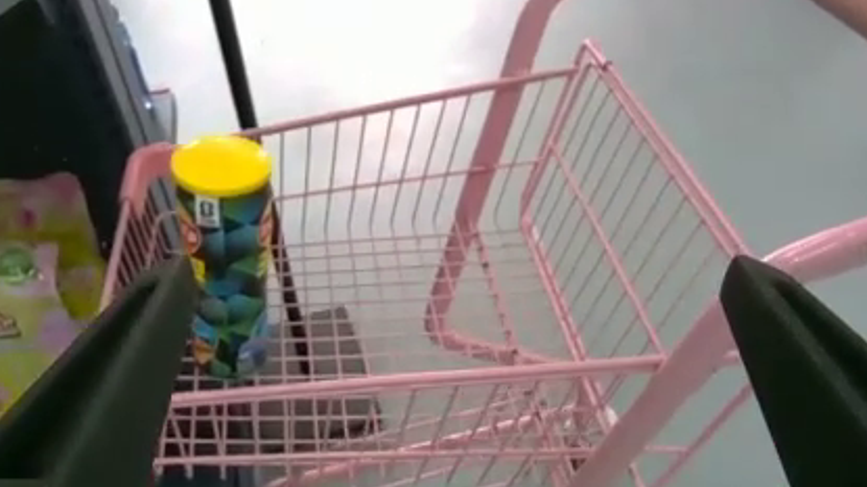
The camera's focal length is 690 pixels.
**Please work out how wide the yellow lid at (222, 164) is. (in meters) Round it. Digits only.**
0.07

**Estimate the distance between the camera and the yellow lid at (222, 164). (in meters) Round it. Digits only.**
0.48

